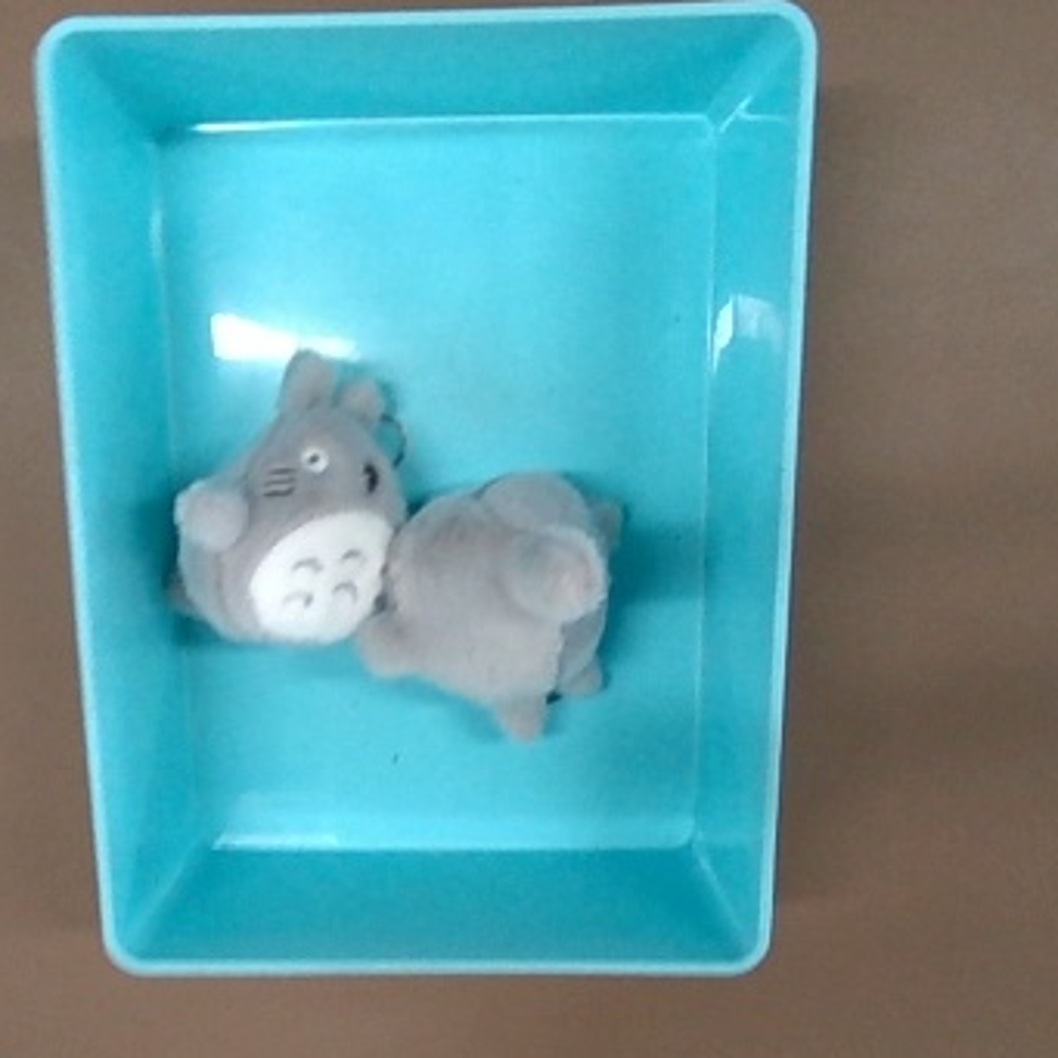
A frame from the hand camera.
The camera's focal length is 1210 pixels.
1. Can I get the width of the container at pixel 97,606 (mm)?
243 millimetres
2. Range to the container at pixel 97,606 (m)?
0.421 metres
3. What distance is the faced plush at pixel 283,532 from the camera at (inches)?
16.8 inches
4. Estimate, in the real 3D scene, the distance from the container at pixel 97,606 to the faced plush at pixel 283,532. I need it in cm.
7.0 centimetres
